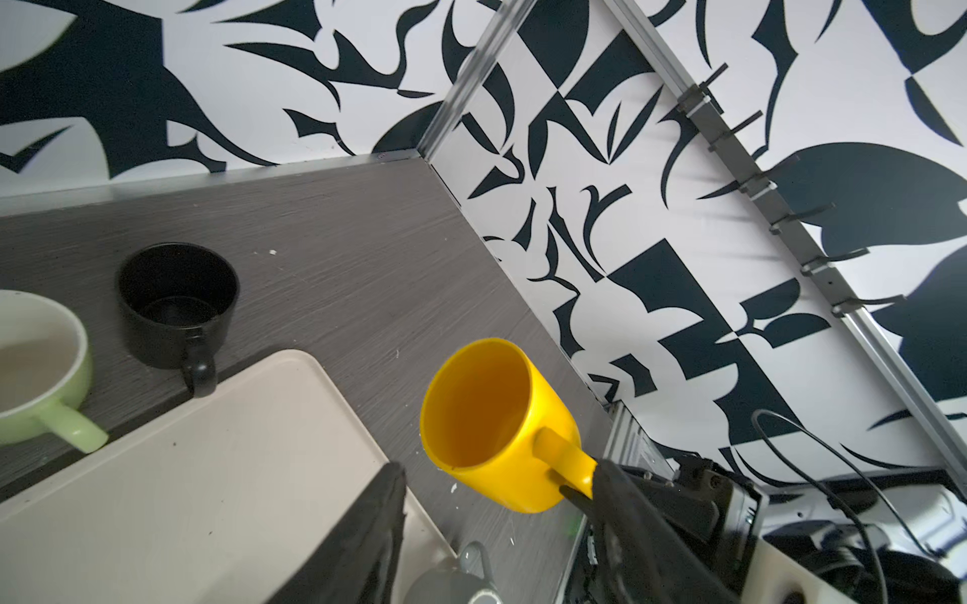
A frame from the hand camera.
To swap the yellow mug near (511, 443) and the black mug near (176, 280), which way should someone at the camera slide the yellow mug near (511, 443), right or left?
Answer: left
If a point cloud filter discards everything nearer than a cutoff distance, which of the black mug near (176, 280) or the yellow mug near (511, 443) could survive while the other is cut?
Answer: the black mug
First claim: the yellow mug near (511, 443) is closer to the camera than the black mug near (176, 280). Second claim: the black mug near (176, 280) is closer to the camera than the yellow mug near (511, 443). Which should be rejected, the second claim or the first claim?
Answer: the second claim
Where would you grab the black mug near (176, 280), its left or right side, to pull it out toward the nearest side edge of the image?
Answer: left
